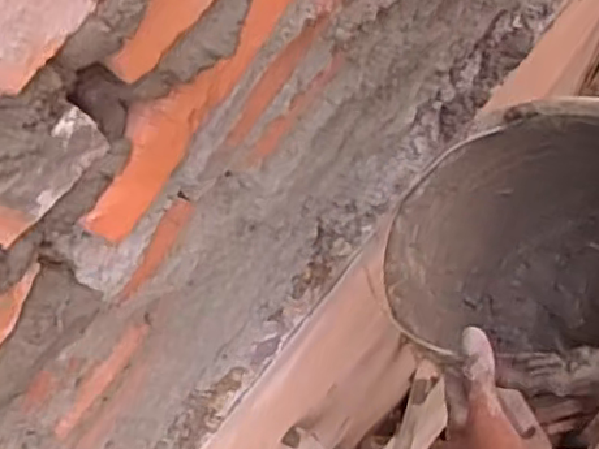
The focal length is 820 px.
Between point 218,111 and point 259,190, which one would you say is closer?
point 218,111

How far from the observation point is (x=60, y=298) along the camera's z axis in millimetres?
454

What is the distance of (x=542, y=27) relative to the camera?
0.892m

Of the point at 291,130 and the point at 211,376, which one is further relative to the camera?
the point at 211,376

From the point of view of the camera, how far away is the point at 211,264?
0.632 metres

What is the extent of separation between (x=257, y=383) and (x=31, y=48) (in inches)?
20.49

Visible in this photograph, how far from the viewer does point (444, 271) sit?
72.7cm

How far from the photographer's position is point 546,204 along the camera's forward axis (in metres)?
0.740

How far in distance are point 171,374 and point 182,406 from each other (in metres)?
0.070

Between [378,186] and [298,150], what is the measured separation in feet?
0.750

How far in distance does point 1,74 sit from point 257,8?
14.9cm

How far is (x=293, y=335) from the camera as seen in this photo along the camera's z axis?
808mm

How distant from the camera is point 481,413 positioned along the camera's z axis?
0.538 meters

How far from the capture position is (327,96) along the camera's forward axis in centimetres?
61.0

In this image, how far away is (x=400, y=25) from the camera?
64.7cm

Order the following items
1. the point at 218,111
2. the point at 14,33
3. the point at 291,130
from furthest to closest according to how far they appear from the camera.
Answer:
the point at 291,130 > the point at 218,111 > the point at 14,33

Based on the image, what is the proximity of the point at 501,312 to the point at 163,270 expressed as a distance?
0.346 m

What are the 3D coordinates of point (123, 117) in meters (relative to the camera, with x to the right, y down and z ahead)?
(-0.086, -0.052, 0.418)

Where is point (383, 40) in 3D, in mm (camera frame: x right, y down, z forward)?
(65, -139, 628)

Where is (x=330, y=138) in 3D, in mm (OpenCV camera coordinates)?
(26, -69, 666)

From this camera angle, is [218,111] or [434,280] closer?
[218,111]

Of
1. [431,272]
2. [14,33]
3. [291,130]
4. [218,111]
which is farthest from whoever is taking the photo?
[431,272]

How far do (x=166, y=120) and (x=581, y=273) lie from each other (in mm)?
457
